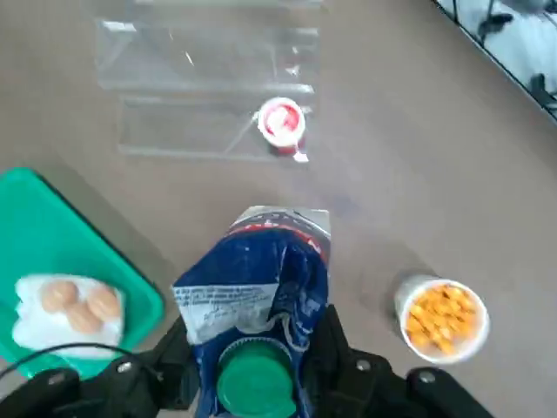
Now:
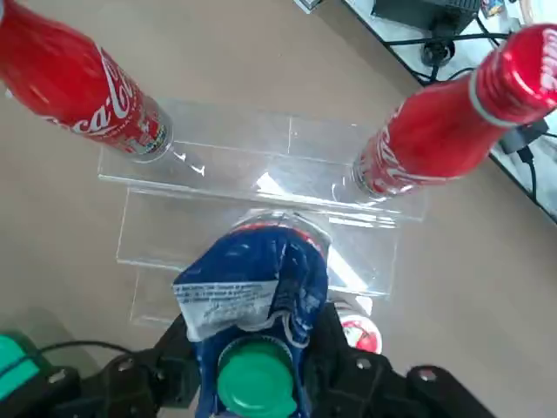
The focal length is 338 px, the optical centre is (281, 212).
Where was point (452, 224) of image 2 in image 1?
[382, 49]
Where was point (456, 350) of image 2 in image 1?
[389, 158]
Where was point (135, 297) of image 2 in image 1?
[122, 135]
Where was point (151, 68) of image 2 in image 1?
out of view
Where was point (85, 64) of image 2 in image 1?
out of view
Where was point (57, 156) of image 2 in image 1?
[42, 21]
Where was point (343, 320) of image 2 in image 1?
[272, 104]
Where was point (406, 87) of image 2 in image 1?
out of view
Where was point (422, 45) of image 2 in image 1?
out of view
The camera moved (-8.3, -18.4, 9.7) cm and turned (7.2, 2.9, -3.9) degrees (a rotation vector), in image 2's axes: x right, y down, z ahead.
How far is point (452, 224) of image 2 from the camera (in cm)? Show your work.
Match in image 1: (382, 49)
Lens distortion: small
Corrected for the turn = (382, 49) rotated by (-7.2, -2.9, 3.9) degrees = (368, 107)
Parallax in y = 107 - 224 = -117 px
Pixels from centre = 107 - 212 = -105 px
Depth = (focal length · move down - pixels from centre · move ahead) / parallax = (338 · (-18.4) - (-105) · 9.7) / (-117) = (-6219.2 - (-1018.5)) / (-117) = -5200.7 / (-117) = 44.5 cm
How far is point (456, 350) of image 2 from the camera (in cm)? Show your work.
Match in image 1: (389, 158)
Lens distortion: small
Corrected for the turn = (389, 158) rotated by (-7.2, -2.9, 3.9) degrees = (371, 208)
Parallax in y = 208 - 350 = -142 px
Pixels from centre = 208 - 212 = -4 px
Depth = (focal length · move down - pixels from centre · move ahead) / parallax = (338 · (-18.4) - (-4) · 9.7) / (-142) = (-6219.2 - (-38.8)) / (-142) = -6180.4 / (-142) = 43.5 cm
